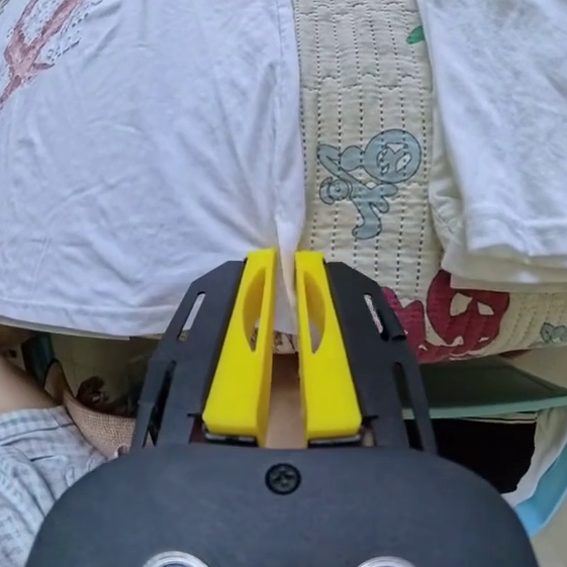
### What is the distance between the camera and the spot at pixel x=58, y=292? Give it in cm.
24.7 cm

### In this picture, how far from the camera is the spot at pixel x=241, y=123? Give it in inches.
8.1 in

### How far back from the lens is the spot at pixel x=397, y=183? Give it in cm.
19.8 cm

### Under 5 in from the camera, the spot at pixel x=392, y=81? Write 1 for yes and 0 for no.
0

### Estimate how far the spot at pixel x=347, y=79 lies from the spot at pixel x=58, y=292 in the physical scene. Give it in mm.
344 mm

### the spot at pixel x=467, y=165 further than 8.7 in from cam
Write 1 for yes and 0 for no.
0

